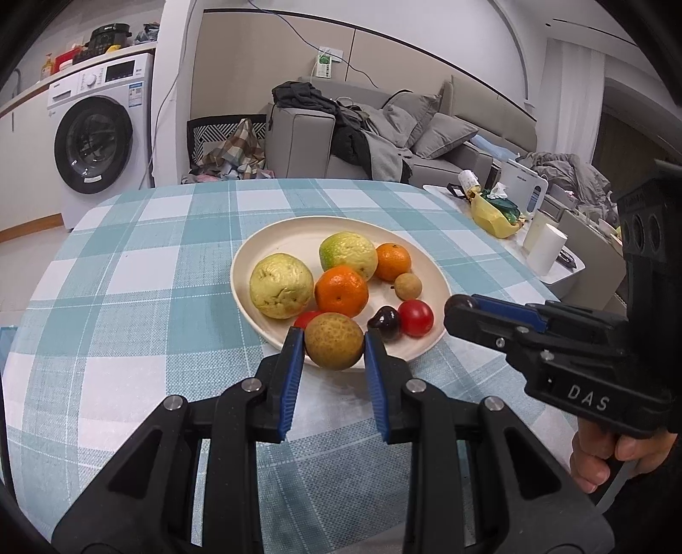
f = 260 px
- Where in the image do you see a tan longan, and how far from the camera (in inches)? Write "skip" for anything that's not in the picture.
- (333, 345), 4.3 in
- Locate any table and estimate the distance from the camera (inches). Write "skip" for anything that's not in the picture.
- (128, 298), 7.2 in
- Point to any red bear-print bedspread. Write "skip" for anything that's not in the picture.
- skip
